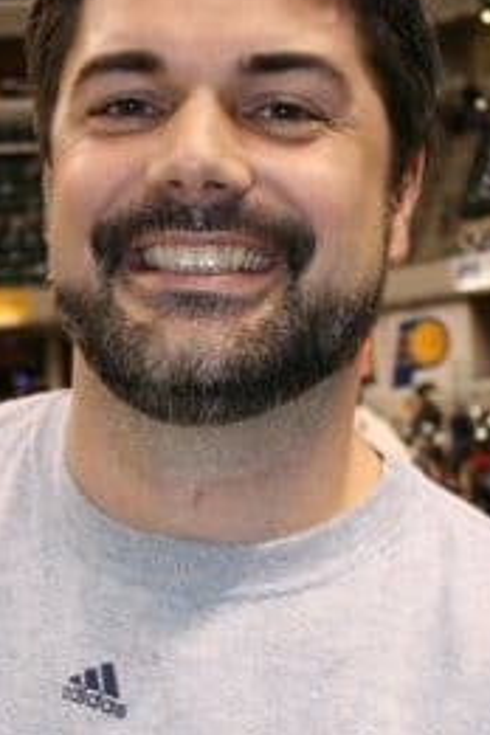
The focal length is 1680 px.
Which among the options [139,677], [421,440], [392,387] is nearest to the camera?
[139,677]

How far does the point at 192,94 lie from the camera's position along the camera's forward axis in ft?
4.38

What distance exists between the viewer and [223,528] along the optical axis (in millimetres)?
1304

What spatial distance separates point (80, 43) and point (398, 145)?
0.92 ft

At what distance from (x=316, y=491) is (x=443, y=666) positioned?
7.1 inches

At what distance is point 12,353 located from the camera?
29.3m

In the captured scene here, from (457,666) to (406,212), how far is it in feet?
1.53

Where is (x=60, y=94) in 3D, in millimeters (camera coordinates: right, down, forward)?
(-156, -230, 1446)

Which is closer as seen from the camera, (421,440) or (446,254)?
(421,440)

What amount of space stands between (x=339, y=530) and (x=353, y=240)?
0.23 meters

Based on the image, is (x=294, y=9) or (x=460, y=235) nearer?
(x=294, y=9)

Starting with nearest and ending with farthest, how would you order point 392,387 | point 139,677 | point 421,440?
point 139,677
point 421,440
point 392,387

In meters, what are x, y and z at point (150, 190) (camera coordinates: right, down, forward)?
(-0.07, -0.14, 1.32)

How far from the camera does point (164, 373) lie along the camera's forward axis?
1290 millimetres

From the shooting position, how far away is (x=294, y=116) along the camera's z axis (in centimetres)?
135

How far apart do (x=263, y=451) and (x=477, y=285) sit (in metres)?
23.8

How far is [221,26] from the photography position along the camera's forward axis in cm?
134

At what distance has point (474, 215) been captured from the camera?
2660cm

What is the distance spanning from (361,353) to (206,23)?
0.96ft

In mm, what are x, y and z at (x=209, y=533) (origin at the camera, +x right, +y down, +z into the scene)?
(-27, 129, 1307)

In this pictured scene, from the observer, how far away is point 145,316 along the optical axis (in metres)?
1.32

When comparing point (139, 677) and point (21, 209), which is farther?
point (21, 209)

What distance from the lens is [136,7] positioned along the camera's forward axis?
137 cm
